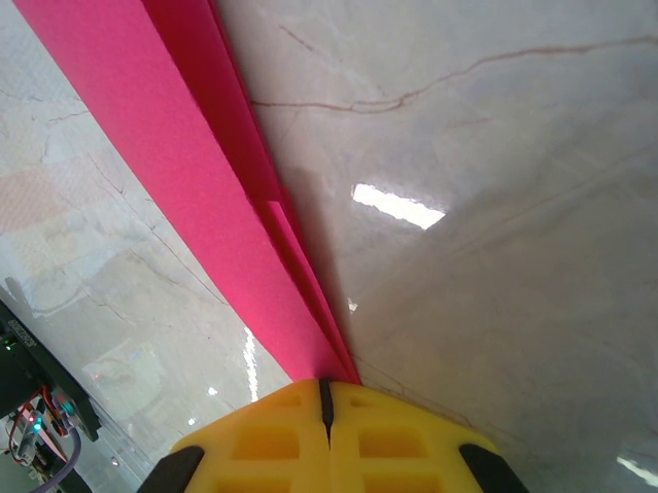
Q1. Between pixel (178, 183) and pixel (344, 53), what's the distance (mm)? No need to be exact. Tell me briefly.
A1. Pixel (178, 183) and pixel (344, 53) sit about 49 mm from each other.

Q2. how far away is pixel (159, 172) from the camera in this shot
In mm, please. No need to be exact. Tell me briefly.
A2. The camera is separated from pixel (159, 172) by 90 mm.

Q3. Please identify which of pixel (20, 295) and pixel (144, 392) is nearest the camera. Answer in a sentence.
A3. Pixel (20, 295) and pixel (144, 392) differ in depth, and the closer of them is pixel (144, 392).

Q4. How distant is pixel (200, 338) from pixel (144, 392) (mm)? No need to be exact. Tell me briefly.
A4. Pixel (144, 392) and pixel (200, 338) are 103 mm apart.

